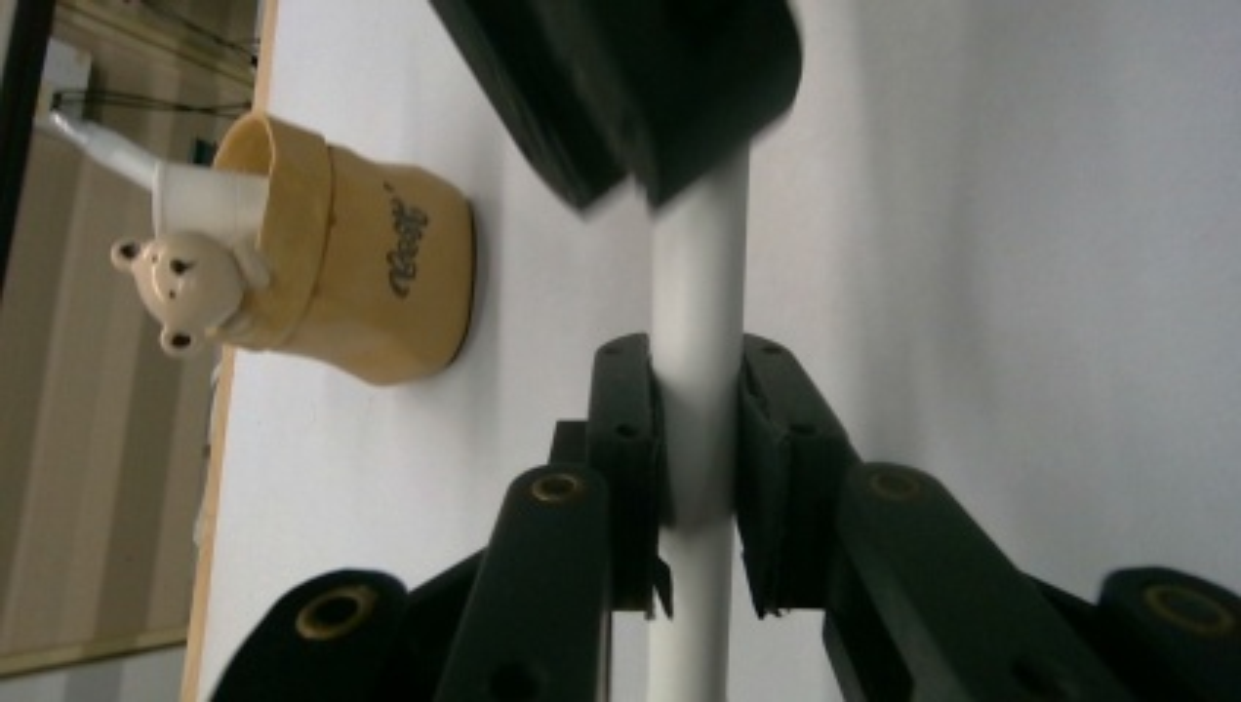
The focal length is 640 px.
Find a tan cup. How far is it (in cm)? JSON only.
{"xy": [358, 308], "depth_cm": 20.8}
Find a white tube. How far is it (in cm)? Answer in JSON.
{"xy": [700, 226], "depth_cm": 8.4}
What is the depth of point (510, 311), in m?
0.228
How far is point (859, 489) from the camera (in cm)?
7.0
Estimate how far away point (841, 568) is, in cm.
7.2
